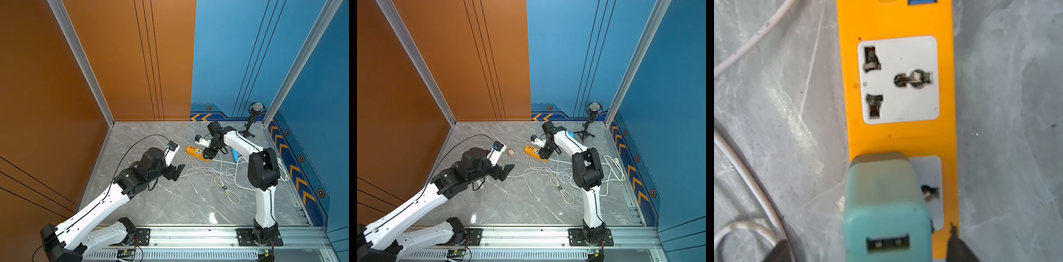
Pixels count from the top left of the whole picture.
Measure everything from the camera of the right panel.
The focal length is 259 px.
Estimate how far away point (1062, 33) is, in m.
0.140
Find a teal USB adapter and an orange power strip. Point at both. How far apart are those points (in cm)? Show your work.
Teal USB adapter: pixel (889, 261), depth: about 7.5 cm
Orange power strip: pixel (893, 21), depth: about 11.0 cm
Difference across the image: about 7.6 cm
Depth difference = 11.0 - 7.5 = 3.5 cm
Total distance = sqrt(difference across the image^2 + depth difference^2) = sqrt(7.6^2 + 3.5^2) = 8.4 cm
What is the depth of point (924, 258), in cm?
7.5
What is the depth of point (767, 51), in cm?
14.2
